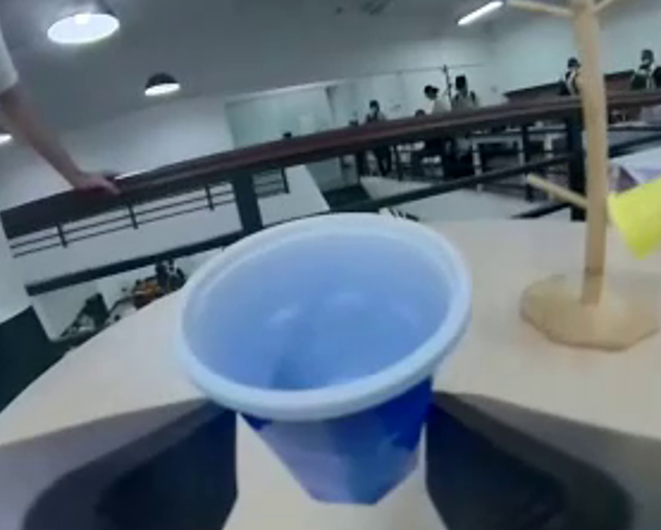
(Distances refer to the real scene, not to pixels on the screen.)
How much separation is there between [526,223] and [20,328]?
96.6 cm

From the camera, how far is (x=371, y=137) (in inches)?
39.17

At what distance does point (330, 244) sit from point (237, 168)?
0.89 metres

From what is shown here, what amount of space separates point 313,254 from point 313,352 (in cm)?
3.2

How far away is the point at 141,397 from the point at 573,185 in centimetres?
155.3

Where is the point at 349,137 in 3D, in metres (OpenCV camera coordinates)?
(0.054, -0.365, 0.983)

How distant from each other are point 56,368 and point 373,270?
21.97 inches

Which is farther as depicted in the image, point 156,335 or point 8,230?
point 8,230

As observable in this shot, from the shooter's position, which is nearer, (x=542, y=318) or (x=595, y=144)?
(x=595, y=144)

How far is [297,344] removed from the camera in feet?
0.38

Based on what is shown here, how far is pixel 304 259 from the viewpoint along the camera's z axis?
110mm

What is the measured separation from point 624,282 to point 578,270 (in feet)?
0.22

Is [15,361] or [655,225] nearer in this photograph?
[655,225]

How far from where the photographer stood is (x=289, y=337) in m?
0.11

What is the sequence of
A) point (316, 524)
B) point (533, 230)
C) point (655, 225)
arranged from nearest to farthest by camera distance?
point (316, 524) < point (655, 225) < point (533, 230)

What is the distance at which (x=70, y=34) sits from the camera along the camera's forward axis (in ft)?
6.09

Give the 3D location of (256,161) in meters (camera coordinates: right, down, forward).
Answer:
(-0.202, -0.280, 0.937)

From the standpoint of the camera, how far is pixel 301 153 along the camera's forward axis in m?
0.96

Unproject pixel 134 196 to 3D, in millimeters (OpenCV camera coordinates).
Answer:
(-523, -172, 880)

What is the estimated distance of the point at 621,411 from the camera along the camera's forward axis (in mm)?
226

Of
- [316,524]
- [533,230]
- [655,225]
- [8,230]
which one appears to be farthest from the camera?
[8,230]

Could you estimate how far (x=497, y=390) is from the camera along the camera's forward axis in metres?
0.29

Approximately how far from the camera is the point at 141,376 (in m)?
0.41
